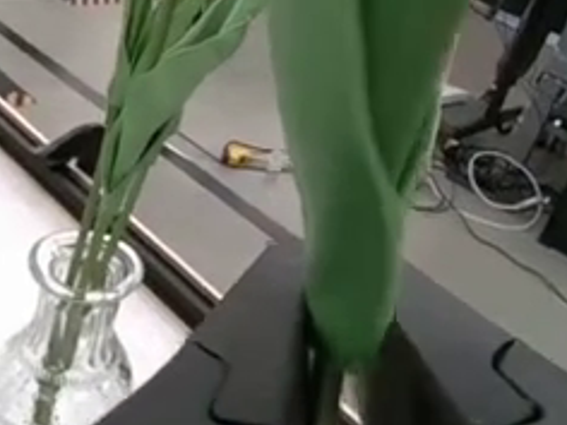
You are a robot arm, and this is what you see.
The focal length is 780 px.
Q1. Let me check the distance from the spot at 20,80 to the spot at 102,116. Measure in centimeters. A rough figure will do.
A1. 33

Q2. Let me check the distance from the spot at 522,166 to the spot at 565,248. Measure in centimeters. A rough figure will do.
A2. 43

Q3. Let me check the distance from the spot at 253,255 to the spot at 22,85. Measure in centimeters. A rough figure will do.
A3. 100

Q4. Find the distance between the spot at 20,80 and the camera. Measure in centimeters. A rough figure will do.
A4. 256

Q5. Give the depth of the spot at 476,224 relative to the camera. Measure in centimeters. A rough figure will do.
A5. 274

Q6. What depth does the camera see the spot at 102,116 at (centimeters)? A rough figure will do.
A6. 250

